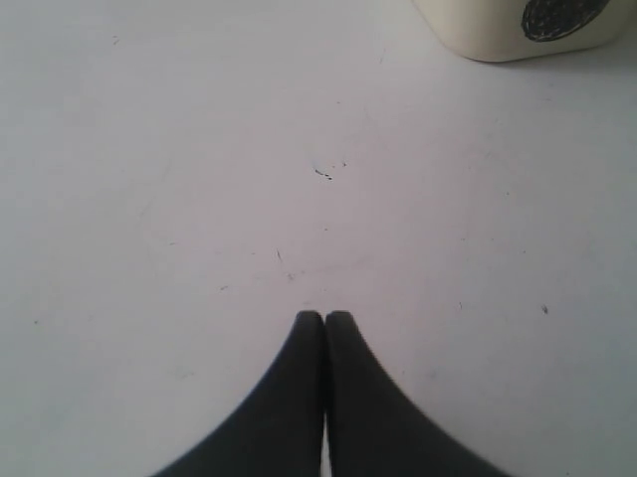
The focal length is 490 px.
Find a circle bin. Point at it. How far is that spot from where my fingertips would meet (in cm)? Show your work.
Where the fingertips would meet: at (323, 346), depth ≈ 12.0 cm
Circle bin: at (498, 30), depth ≈ 36.7 cm
Forward = object depth - fingertip depth = 36.7 - 12.0 = 24.7 cm
Right of the fingertips ≈ 13.3 cm
Down from the fingertips ≈ -17.0 cm
Distance = sqrt(forward^2 + right^2 + down^2) = sqrt(24.7^2 + 13.3^2 + (-17.0)^2) = 32.8 cm
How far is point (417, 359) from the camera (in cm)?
22.5
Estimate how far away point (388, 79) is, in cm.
38.7
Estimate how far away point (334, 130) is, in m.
0.34
